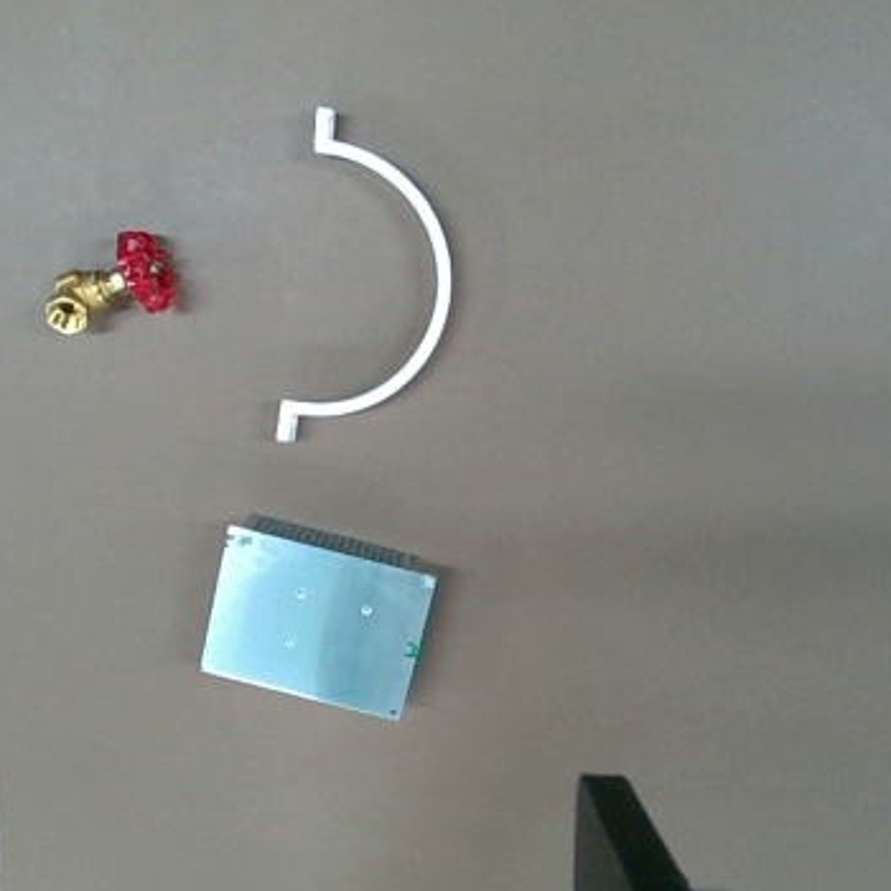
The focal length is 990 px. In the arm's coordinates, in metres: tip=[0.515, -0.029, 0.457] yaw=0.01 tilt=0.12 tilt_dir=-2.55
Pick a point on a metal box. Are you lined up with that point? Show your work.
Metal box: pixel (319, 617)
Spot straight below the gripper: (402, 443)
Error right in the image ≈ -0.051 m
Error up in the image ≈ -0.103 m
Image right, in the arm's axes = (cos(yaw), sin(yaw)) = (cos(0.01), sin(0.01)) = (1.000, 0.010)
Image up, in the arm's axes = (-sin(yaw), cos(yaw)) = (-0.010, 1.000)
Move = error right × image right + error up × image up = -0.051 × (1.000, 0.010) + (-0.103) × (-0.010, 1.000) = (-0.050, -0.104) m
Target = tip + move = (0.515, -0.029) + (-0.050, -0.104) = (0.465, -0.133) m
Distance to move = √((-0.050)² + (-0.104)²) = 0.115 m
Lined up (within 0.02 m)? 0.115 ≥ 0.02, so no
